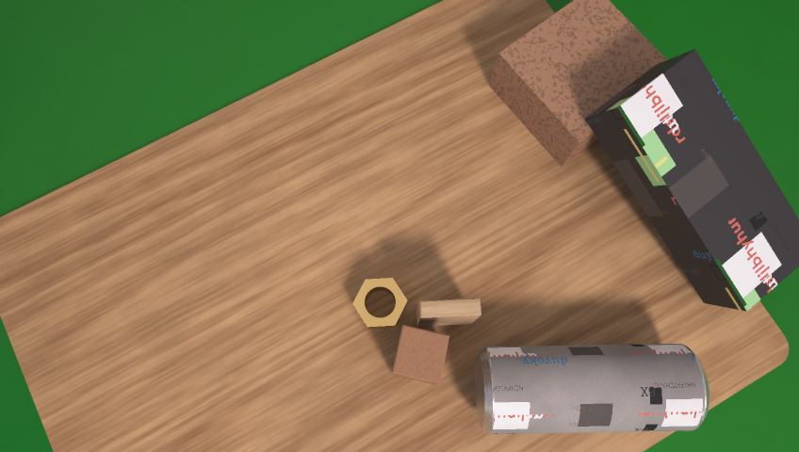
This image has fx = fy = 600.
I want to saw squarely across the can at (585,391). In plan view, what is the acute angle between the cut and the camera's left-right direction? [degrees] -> 88°.
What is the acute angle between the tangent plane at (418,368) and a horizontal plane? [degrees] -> 0°.
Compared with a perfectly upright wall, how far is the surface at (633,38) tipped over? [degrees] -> 90°.
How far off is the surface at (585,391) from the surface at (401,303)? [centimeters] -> 12.7 centimetres.
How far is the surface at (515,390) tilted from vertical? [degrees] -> 89°.
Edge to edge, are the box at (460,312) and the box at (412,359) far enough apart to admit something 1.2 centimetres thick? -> No.
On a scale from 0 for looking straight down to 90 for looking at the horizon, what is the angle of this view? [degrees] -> 15°.
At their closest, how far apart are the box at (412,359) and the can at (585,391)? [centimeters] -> 2.2 centimetres.
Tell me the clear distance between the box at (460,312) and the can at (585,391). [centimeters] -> 1.8 centimetres.
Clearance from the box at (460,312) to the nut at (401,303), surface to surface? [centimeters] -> 0.8 centimetres.
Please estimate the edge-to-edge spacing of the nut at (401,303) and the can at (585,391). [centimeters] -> 5.6 centimetres.
